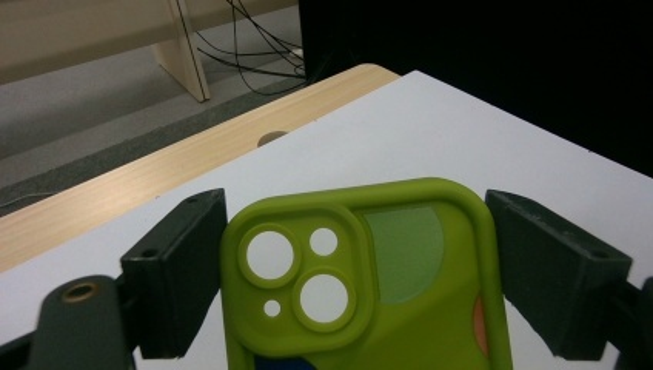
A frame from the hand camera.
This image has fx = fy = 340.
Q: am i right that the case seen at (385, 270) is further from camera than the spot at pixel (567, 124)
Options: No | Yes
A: No
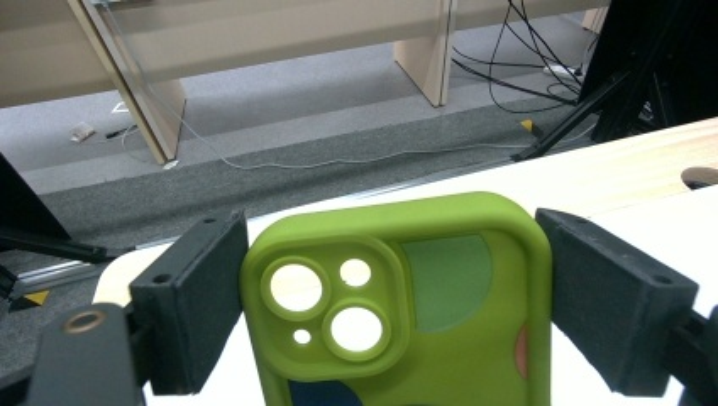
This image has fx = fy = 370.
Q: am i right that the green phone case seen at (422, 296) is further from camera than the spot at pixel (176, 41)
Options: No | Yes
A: No
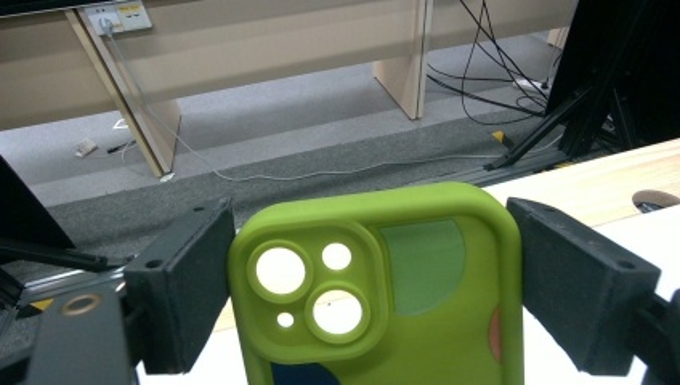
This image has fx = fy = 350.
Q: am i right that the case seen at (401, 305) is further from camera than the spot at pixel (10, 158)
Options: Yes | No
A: No
